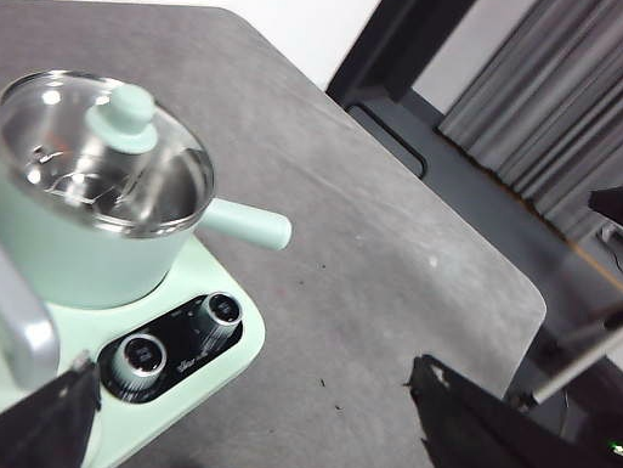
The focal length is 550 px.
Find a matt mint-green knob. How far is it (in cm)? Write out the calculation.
Pixel: (119, 120)
Endpoints: (105, 143), (152, 97)
Size in the image = √((152 − 105)² + (143 − 97)²) = 66 px
Actual size ≈ 4.5 cm
Depth = focal length × actual size ÷ size in the image = 550 × 4.5 ÷ 66 = 37.5 cm
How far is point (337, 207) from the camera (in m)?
0.764
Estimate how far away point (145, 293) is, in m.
0.428
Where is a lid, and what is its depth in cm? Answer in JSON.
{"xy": [86, 141], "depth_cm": 37.3}
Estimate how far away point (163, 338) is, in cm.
40.6
